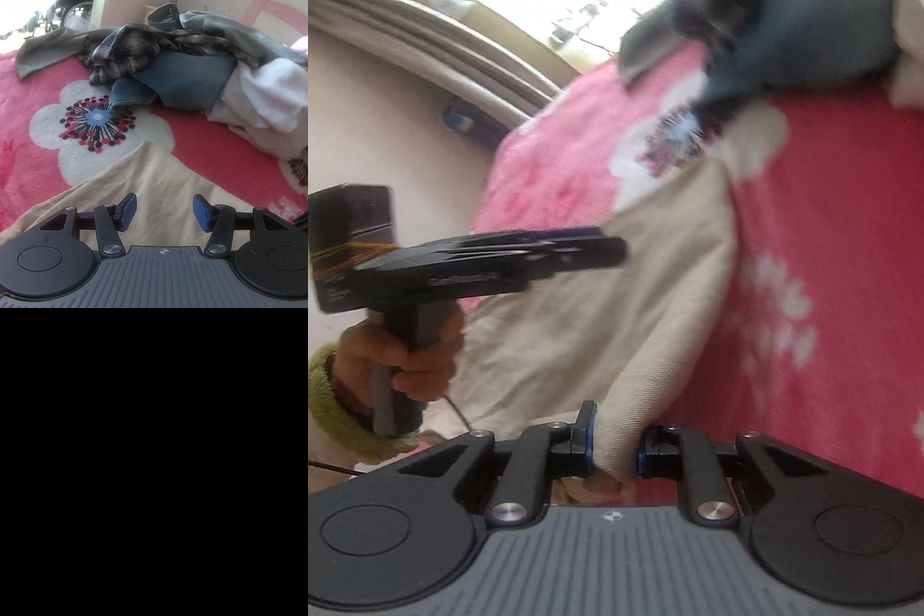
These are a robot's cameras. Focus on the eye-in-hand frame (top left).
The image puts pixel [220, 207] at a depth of 10cm.
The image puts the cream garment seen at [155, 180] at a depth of 20cm.
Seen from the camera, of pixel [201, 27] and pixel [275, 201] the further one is pixel [201, 27].
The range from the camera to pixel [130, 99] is 29cm.
